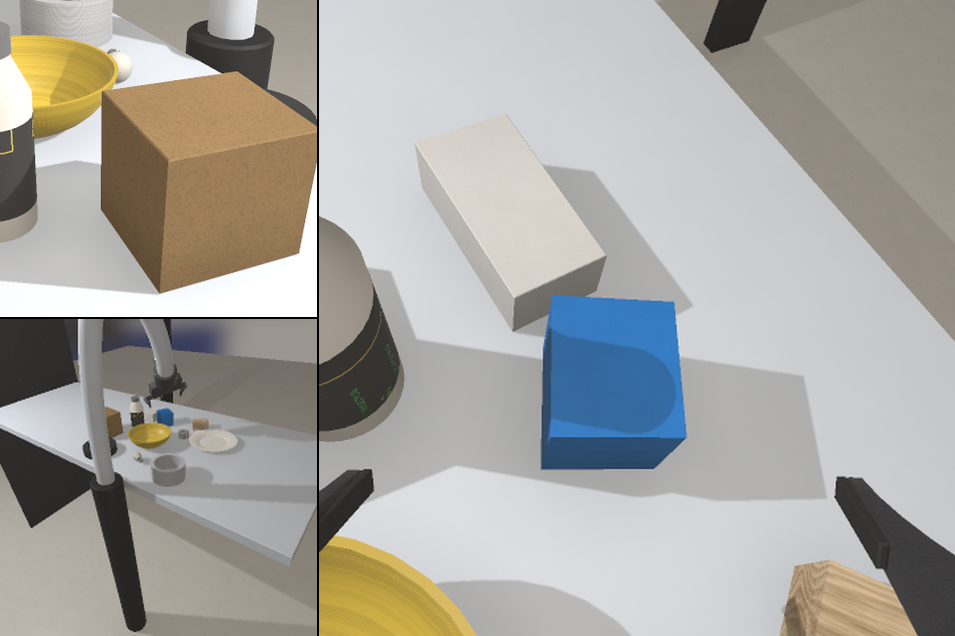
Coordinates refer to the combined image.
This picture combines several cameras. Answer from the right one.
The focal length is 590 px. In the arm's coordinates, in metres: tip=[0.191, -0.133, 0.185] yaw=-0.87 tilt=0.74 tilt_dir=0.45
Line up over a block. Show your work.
Block: at (610, 385)
Going straight down, the gripper lands at: (558, 539)
Gap right in the image ≈ 0.010 m
Gap up in the image ≈ 0.048 m
Image right, in the arm's axes = (cos(yaw), sin(yaw)) = (cos(-0.87), sin(-0.87)) = (0.645, -0.764)
Image up, in the arm's axes = (-sin(yaw), cos(yaw)) = (0.764, 0.645)
Move = gap right · image right + gap up · image up = 0.010 · (0.645, -0.764) + 0.048 · (0.764, 0.645) = (0.043, 0.023) m
Goal = tip + move = (0.191, -0.133) + (0.043, 0.023) = (0.234, -0.110) m
Distance to move = √(0.043² + 0.023²) = 0.049 m
Lined up already (within 0.02 m)? 0.049 ≥ 0.02, so no
